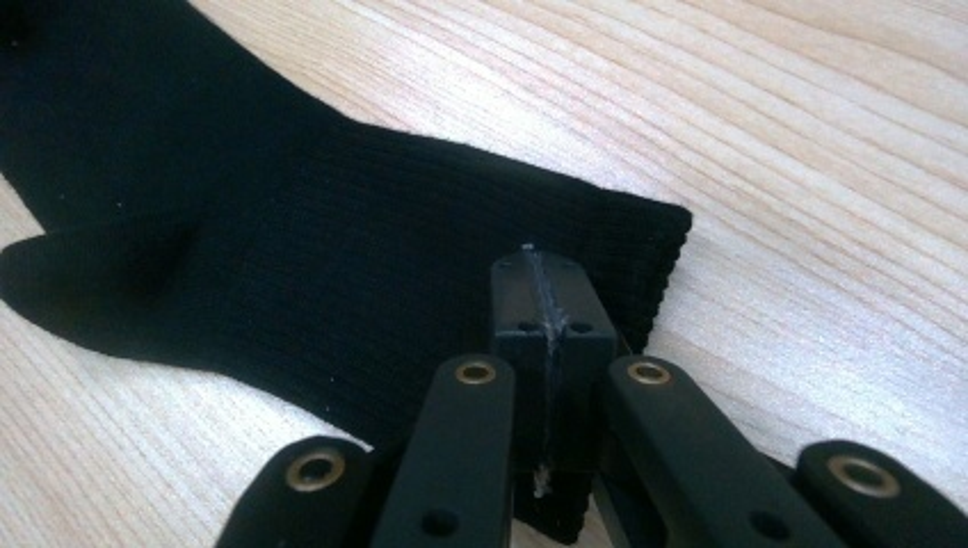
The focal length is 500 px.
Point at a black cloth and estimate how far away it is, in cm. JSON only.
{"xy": [268, 250], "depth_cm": 11.6}
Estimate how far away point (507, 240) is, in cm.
10.1
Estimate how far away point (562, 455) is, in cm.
7.8
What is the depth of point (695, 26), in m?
0.140
